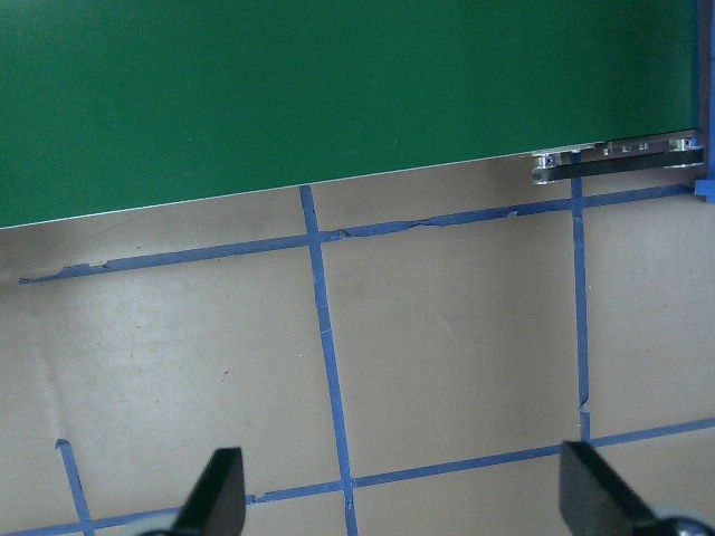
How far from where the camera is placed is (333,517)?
50.3 cm

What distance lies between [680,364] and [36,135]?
58.3cm

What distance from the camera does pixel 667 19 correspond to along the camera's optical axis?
371 millimetres

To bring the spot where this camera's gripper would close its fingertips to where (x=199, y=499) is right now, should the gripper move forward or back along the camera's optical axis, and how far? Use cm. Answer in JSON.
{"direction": "back", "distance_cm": 4.4}

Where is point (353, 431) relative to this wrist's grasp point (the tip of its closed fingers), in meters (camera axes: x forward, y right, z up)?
(0.327, -0.018, -0.096)

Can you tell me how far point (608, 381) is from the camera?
1.643ft

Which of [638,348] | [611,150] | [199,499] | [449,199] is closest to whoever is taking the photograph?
[199,499]

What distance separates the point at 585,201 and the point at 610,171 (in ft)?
0.193

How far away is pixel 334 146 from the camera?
0.365m

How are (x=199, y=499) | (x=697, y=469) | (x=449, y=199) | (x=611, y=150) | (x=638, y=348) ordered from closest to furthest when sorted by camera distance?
(x=199, y=499)
(x=611, y=150)
(x=449, y=199)
(x=638, y=348)
(x=697, y=469)

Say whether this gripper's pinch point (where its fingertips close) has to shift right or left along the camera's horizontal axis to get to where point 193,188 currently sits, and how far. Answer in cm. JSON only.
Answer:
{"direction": "left", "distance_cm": 12.7}

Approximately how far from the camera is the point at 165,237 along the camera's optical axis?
17.26 inches

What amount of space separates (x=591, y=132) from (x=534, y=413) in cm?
26.9

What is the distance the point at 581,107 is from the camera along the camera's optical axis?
0.376 meters

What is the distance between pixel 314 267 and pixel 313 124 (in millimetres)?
136

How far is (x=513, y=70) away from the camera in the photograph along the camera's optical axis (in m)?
0.368

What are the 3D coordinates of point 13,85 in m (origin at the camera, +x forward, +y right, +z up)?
(0.342, -0.229, 0.121)

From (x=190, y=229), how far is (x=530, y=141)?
0.280 m

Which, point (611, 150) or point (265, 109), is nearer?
point (265, 109)

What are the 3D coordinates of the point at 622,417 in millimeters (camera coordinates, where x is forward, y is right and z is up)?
(509, 258, -147)

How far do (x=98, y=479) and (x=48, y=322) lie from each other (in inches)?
6.03

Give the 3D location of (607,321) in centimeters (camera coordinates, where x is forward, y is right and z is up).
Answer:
(48.9, 23.3, -5.0)

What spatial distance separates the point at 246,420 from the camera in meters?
0.476

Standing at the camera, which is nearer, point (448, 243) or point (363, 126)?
point (363, 126)

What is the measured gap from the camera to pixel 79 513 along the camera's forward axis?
1.569 ft

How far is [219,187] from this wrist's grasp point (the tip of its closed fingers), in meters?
0.258

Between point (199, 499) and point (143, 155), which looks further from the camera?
point (143, 155)
